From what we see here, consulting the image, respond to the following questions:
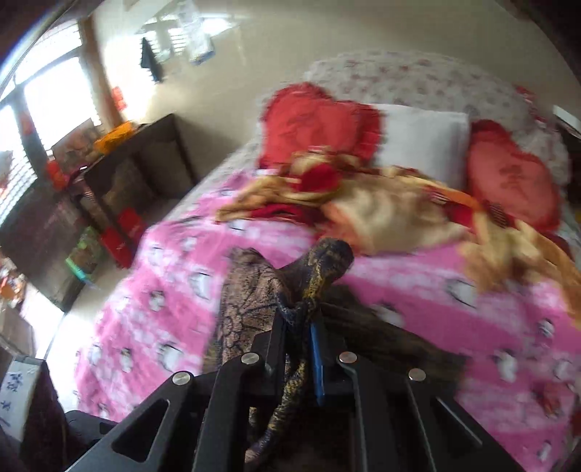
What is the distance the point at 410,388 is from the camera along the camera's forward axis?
0.187ft

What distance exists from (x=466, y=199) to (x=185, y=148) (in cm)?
189.9

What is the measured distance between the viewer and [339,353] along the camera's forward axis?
0.08 m

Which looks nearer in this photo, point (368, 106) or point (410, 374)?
point (410, 374)

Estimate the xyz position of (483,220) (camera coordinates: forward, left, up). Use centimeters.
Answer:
(25.3, -30.1, 5.7)

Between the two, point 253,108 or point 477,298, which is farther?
point 253,108

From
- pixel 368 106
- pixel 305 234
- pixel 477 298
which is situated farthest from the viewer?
pixel 368 106

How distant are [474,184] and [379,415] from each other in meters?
0.73

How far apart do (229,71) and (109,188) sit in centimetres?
107.1

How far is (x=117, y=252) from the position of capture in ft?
4.55

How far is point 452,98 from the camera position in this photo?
44.1cm

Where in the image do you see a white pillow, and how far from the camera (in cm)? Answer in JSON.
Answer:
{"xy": [425, 138], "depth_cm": 48.5}

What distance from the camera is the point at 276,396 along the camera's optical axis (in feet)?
0.22

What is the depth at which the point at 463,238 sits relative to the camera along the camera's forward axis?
27.7cm

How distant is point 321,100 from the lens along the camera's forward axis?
59.4 cm

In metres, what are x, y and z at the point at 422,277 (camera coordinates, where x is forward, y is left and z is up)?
(0.257, -0.169, -0.027)

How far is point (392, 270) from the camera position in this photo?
27.7 centimetres

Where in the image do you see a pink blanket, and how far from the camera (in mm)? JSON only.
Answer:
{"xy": [435, 290], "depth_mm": 239}

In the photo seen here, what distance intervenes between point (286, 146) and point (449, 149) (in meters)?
0.50
